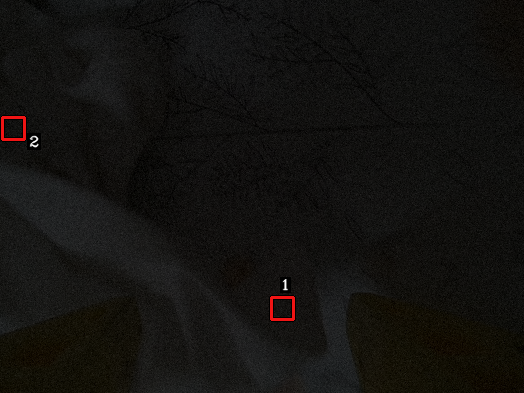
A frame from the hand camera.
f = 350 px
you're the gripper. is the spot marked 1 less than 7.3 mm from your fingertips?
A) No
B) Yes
A
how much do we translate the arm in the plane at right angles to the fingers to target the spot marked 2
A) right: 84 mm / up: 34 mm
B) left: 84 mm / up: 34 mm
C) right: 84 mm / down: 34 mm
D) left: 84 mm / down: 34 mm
B
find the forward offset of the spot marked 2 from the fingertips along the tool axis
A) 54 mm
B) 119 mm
A
